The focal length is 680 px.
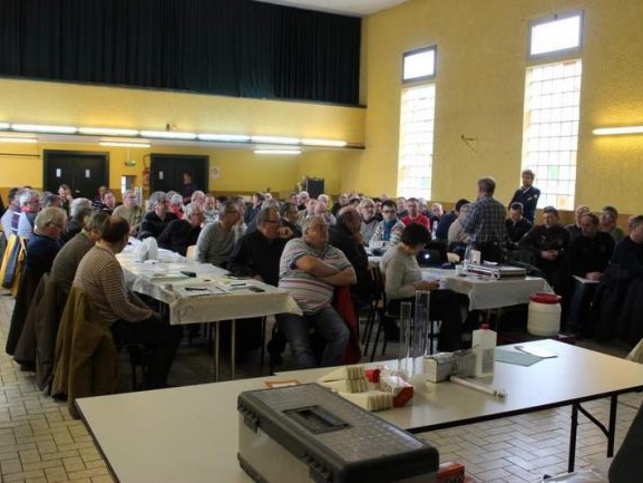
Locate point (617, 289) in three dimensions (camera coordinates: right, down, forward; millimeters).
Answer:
(2719, 440, 6209)

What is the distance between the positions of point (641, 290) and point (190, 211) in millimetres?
4885

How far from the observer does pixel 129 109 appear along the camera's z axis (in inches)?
477

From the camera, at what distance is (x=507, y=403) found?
7.81ft

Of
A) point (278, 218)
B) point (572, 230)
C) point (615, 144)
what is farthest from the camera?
point (615, 144)

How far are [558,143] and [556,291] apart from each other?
424 centimetres

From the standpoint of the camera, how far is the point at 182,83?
1320 centimetres

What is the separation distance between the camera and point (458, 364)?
2638mm

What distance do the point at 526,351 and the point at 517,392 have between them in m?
0.65

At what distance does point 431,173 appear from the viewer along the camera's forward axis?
42.1ft

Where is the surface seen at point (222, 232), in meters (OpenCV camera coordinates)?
(-0.88, -0.08, 6.07)

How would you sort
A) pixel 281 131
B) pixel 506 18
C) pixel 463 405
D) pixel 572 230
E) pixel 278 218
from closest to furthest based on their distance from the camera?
pixel 463 405 < pixel 278 218 < pixel 572 230 < pixel 506 18 < pixel 281 131

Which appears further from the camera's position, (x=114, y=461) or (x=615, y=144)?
(x=615, y=144)

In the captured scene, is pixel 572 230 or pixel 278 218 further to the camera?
pixel 572 230

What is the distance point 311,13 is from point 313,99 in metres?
1.80

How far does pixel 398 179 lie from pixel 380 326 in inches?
334

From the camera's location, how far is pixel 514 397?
2449 mm

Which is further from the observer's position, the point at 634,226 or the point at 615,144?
the point at 615,144

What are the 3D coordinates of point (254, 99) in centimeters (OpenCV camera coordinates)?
(-130, -276, 1327)

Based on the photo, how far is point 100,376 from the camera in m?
3.93

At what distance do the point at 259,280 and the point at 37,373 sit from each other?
1623mm

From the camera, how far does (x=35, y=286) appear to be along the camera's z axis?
4.79 meters

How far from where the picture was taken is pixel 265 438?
164 cm
